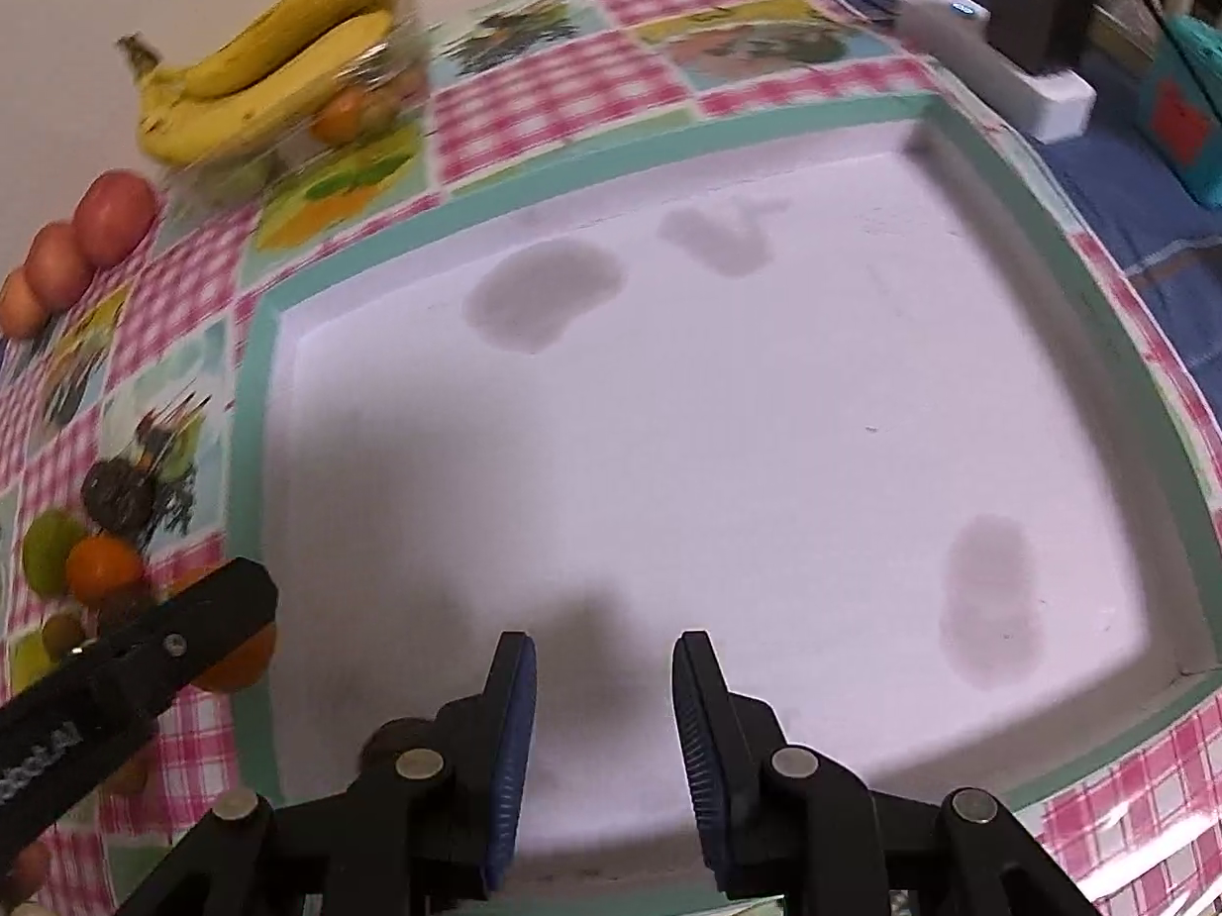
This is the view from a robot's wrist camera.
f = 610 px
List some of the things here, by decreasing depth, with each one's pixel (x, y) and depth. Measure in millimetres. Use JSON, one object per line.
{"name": "orange fruit", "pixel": [341, 122], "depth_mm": 278}
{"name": "yellow banana", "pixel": [174, 128], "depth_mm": 239}
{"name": "dark brown round fruit", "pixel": [119, 498], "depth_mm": 211}
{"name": "orange fruit", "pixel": [99, 564], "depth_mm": 193}
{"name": "white tray", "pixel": [822, 405], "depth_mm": 172}

